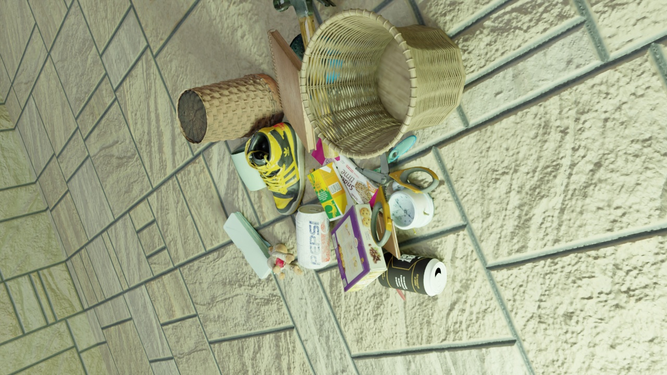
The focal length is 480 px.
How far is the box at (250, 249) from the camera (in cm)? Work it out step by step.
Opposite edges: (229, 215), (271, 273)
Physical size parallel to the image plane ≈ 19.5 cm
Size in the image = √((271 − 229)² + (273 − 215)²) = 72 px
Distance = focal length × physical size ÷ size in the image = 480 × 19.5 ÷ 72 = 130.0 cm
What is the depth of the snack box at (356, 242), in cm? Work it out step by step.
Opposite edges: (349, 208), (366, 286)
Physical size parallel to the image plane ≈ 16.6 cm
Size in the image = √((366 − 349)² + (286 − 208)²) = 80 px
Distance = focal length × physical size ÷ size in the image = 480 × 16.6 ÷ 80 = 99.6 cm
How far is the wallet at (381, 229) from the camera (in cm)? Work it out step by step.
Opposite edges: (377, 216), (400, 255)
Physical size parallel to the image plane ≈ 9.1 cm
Size in the image = √((400 − 377)² + (255 − 216)²) = 45 px
Distance = focal length × physical size ÷ size in the image = 480 × 9.1 ÷ 45 = 97.1 cm
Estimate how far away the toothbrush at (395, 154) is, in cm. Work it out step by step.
Opposite edges: (376, 172), (415, 135)
Physical size parallel to the image plane ≈ 10.6 cm
Size in the image = √((415 − 376)² + (172 − 135)²) = 54 px
Distance = focal length × physical size ÷ size in the image = 480 × 10.6 ÷ 54 = 94.2 cm
